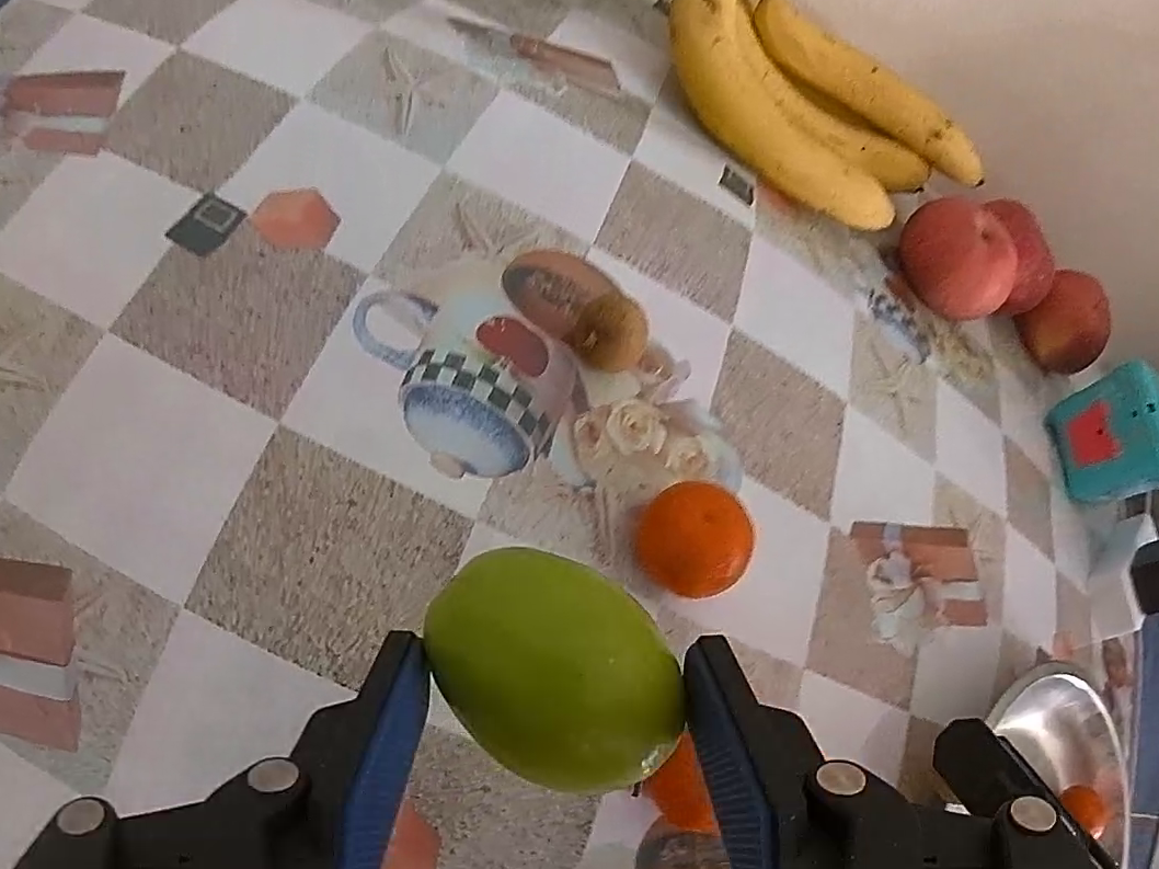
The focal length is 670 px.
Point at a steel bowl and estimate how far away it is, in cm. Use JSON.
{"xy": [1051, 715], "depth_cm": 26.5}
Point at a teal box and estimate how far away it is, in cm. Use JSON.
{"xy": [1117, 437], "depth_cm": 31.7}
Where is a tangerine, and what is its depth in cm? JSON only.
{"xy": [691, 537], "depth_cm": 19.6}
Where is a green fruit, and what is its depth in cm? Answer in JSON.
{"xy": [546, 660], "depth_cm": 10.4}
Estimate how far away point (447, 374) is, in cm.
21.3
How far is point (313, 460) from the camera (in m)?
0.19
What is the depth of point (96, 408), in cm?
16.6
